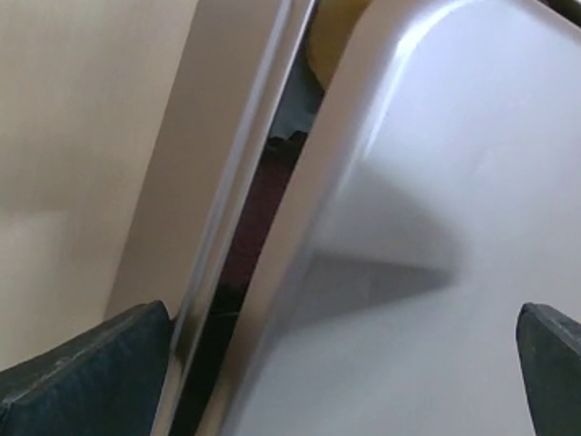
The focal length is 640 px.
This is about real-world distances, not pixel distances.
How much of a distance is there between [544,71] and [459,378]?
3.33 inches

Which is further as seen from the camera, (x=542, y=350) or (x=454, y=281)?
(x=454, y=281)

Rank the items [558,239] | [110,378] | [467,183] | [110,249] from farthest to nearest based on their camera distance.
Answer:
[110,249]
[558,239]
[467,183]
[110,378]

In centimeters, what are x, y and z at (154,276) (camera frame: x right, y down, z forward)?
(-3.4, 1.5, 16.4)

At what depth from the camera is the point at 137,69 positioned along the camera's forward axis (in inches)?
7.05

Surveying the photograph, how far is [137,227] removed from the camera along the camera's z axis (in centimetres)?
18.5

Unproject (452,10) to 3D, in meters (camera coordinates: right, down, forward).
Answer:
(0.032, -0.040, 0.123)

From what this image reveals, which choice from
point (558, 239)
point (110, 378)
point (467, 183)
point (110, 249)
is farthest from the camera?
point (110, 249)

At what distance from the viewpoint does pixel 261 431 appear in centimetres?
14.3

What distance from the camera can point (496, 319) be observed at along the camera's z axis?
0.555 feet

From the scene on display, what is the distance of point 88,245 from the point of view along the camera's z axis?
19.0 centimetres

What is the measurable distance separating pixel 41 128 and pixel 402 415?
4.73 inches

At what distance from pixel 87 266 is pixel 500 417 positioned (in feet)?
0.433

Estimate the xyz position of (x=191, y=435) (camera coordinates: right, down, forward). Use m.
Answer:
(-0.022, 0.050, 0.147)

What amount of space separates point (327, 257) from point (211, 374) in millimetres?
39

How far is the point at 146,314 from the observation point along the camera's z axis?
0.140 meters

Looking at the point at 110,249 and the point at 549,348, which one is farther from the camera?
the point at 110,249

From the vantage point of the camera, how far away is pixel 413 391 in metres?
0.164

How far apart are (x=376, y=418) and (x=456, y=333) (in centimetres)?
3.0

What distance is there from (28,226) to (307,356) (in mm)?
88

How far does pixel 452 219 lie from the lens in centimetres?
14.6

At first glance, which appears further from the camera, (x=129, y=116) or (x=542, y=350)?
(x=129, y=116)

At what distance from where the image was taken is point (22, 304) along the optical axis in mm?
188
